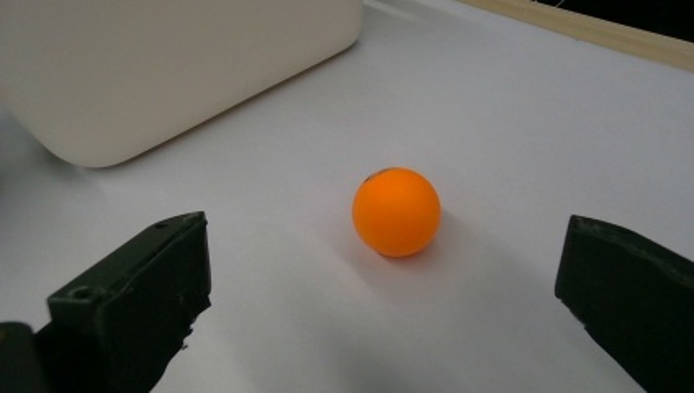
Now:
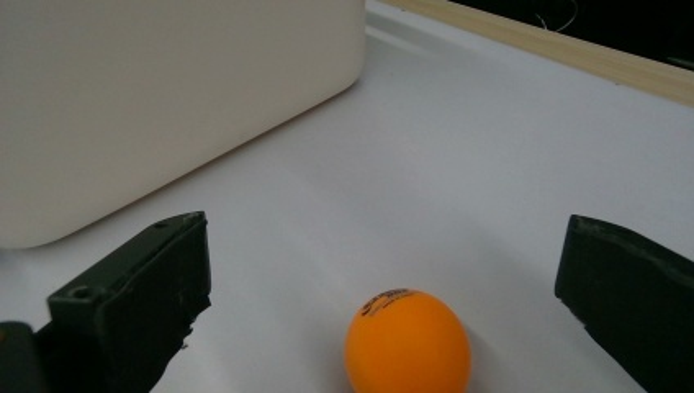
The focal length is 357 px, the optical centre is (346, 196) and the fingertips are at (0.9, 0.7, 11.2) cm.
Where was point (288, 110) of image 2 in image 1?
[300, 63]
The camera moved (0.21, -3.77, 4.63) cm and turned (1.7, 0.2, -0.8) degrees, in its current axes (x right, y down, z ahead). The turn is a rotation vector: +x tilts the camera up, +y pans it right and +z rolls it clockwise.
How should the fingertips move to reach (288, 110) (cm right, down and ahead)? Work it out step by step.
Same point in image 1: (300, 63)
Lens distortion: small
Corrected for the turn = (300, 63) rotated by (-1.7, -0.2, 0.8) degrees = (301, 74)
Parallax in y = 74 - 110 = -36 px
Pixels from centre = 74 - 196 = -122 px
Depth = (focal length * move down - pixels from centre * move ahead) / parallax = (357 * (-3.77) - (-122) * 4.63) / (-36) = (-1345.89 - (-564.86)) / (-36) = -781.03 / (-36) = 21.7 cm
Right of the camera = (x - centre x) * depth / focal length = (288 - 346) * 21.7 / 357 = -3.5 cm
Down from the camera = (y - centre y) * depth / focal length = (110 - 196) * 21.7 / 357 = -5.2 cm
From the fingertips = (right, down, depth) - fingertips = (-3.5, -5.2, 21.7) - (0.9, 0.7, 11.2) = (-4.4, -5.9, 10.5) cm
Between the fingers? no
